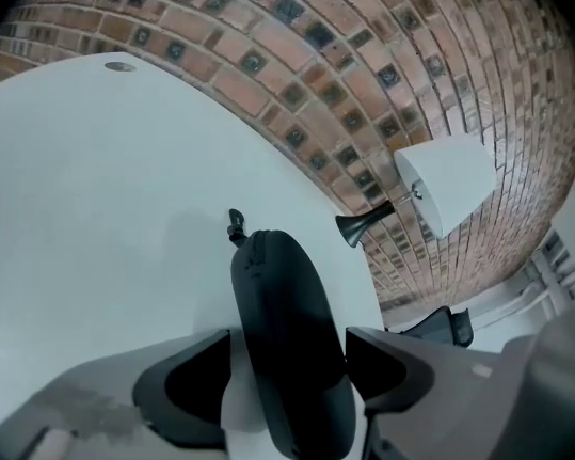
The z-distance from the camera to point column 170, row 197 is 12 cm.
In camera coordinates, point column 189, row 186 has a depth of 14 cm.
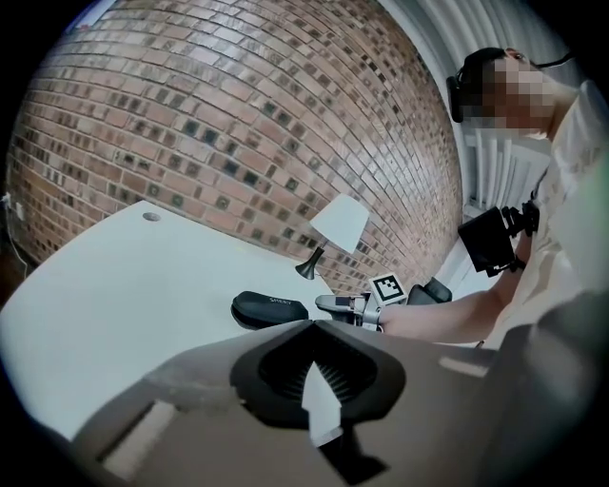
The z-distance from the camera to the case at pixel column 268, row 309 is 24 cm.
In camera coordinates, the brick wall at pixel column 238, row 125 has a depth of 35 cm.
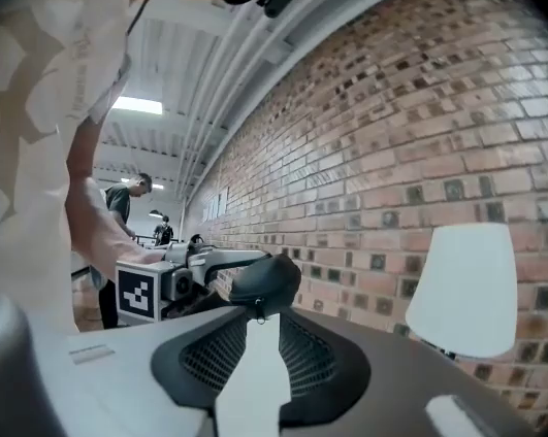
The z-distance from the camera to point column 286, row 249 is 72 cm.
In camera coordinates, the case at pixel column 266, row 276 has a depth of 15 cm.
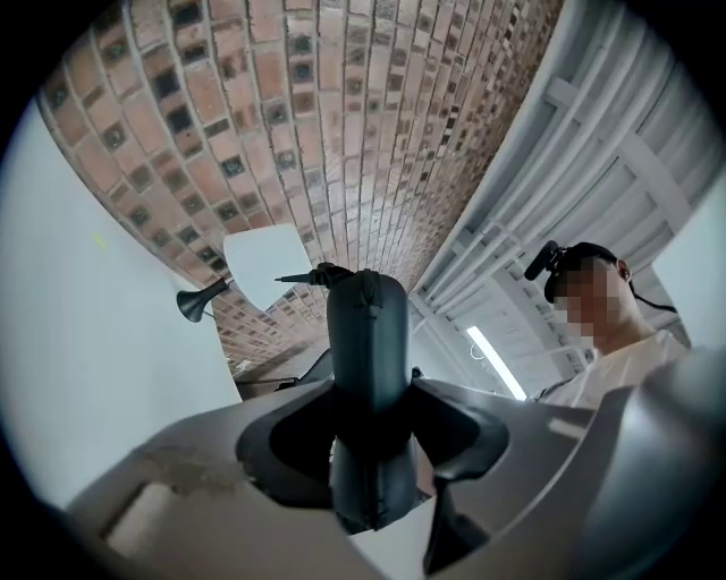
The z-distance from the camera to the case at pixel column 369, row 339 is 9 cm.
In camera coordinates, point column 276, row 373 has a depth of 170 cm.
